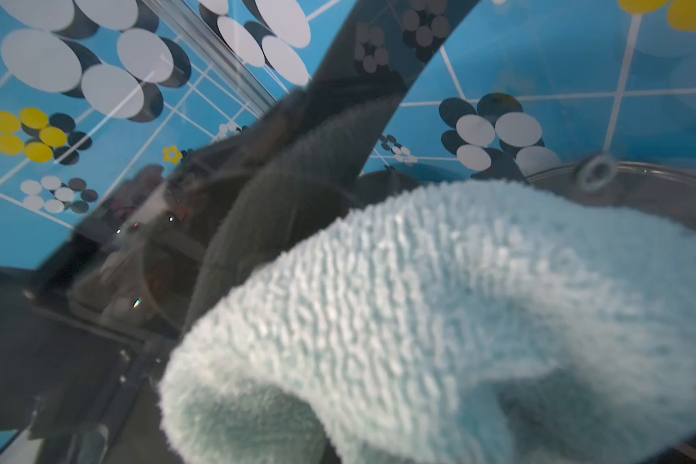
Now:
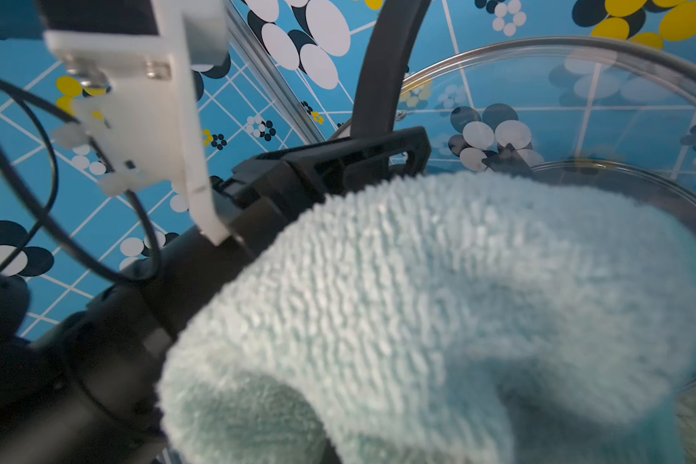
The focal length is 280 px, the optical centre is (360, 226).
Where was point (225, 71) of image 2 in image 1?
[187, 78]
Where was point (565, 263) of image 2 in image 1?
moved
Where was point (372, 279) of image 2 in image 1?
moved
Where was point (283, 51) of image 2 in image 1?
[245, 47]
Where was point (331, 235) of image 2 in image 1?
moved
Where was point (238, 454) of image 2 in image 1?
moved
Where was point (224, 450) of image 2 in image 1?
moved
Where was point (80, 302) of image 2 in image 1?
hidden
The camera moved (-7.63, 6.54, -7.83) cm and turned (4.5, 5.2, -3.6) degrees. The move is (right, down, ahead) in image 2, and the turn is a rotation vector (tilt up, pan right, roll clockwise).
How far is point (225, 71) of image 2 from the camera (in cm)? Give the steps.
Match in image 1: (187, 78)
Lens distortion: small, but non-square pixels can throw off triangulation
Depth ≈ 60.7 cm
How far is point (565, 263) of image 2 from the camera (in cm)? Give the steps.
Match in image 1: it moved, so can't triangulate
Depth ≈ 4.9 cm
